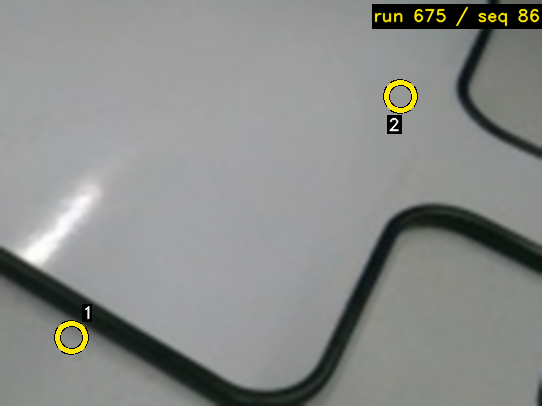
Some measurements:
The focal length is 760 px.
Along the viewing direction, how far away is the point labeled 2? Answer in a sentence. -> I'd say 23.8 centimetres.
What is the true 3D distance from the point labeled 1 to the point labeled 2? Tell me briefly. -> 12.9 centimetres
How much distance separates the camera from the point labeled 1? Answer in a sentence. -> The depth is 15.5 centimetres.
